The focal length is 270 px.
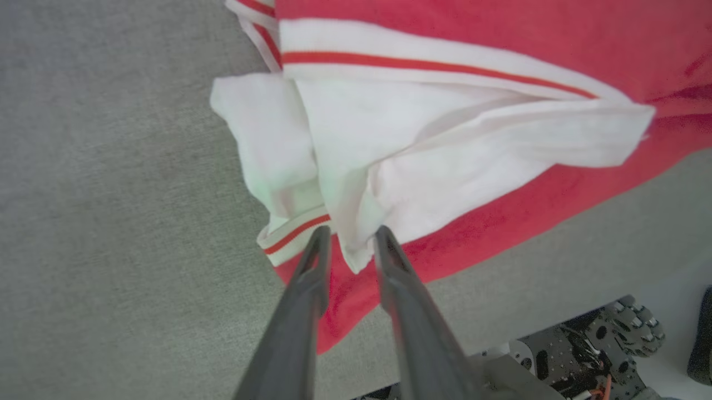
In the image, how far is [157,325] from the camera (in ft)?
0.488

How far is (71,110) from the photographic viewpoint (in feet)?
0.398

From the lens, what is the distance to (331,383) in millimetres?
180

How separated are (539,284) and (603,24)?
6.30 inches

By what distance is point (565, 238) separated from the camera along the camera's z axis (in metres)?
0.173

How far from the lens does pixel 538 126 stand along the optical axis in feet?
0.440

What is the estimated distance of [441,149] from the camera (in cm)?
12.9

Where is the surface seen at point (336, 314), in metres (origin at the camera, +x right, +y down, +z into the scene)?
(-0.011, 0.064, 0.143)

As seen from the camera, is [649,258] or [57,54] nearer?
[57,54]

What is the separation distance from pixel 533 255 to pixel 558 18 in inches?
5.41

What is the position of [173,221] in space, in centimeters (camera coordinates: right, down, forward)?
(-9.6, 1.5, 14.1)

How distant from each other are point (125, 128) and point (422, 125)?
142 mm

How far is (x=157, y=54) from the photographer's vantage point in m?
0.124

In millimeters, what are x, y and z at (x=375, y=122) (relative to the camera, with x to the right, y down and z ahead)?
(9, -32, 123)

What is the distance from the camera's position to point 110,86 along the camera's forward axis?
0.123m

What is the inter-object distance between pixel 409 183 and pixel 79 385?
0.715ft

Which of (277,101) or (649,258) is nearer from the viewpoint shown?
(277,101)

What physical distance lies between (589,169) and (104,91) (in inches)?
10.13

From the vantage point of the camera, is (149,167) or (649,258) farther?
(649,258)

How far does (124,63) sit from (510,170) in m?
0.195

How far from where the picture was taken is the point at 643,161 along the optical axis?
0.163m
